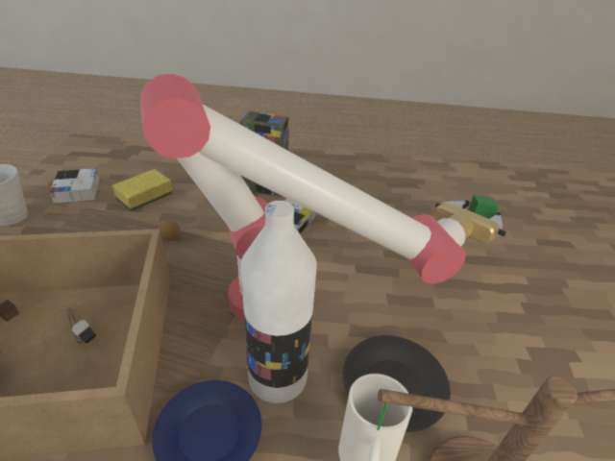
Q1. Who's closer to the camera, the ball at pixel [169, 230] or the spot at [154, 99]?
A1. The spot at [154, 99].

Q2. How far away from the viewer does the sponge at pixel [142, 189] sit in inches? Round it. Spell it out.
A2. Thirty-seven inches.

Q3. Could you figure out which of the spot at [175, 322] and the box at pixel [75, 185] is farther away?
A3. The box at pixel [75, 185].

